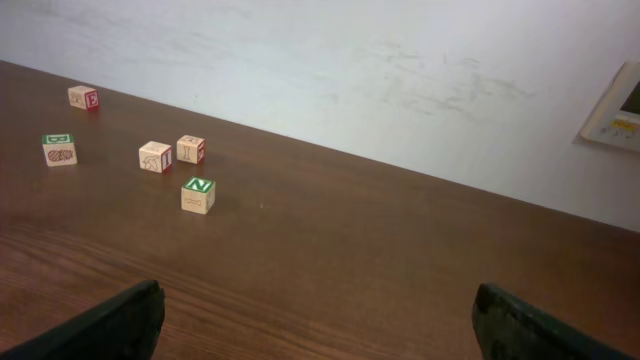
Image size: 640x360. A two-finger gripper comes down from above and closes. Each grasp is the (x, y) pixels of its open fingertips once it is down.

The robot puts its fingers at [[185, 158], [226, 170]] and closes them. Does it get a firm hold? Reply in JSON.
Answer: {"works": false, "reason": "finger_hits_object"}

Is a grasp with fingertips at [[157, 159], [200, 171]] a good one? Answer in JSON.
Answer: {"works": false, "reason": "misses"}

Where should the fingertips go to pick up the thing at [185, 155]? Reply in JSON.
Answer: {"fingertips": [[165, 149], [216, 162]]}

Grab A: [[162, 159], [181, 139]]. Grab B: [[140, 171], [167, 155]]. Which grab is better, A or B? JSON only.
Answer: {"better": "B", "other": "finger_hits_object"}

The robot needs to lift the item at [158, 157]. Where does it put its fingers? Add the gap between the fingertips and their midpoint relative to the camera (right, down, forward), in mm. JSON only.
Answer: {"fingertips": [[138, 158], [174, 167]], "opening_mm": 52, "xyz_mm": [-222, -22, 446]}

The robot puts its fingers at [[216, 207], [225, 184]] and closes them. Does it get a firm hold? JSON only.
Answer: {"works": false, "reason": "finger_hits_object"}

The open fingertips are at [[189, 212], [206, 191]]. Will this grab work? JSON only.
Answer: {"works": true}

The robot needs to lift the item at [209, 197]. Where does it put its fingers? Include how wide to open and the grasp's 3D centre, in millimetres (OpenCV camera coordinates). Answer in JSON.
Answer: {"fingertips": [[163, 204], [229, 199]], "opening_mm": 76, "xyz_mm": [-144, 27, 392]}

